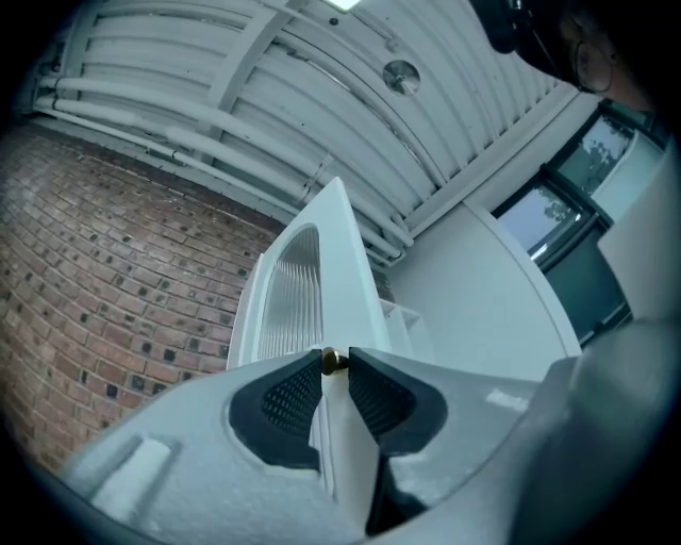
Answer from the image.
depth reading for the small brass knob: 105 mm
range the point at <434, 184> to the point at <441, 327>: 1329 mm
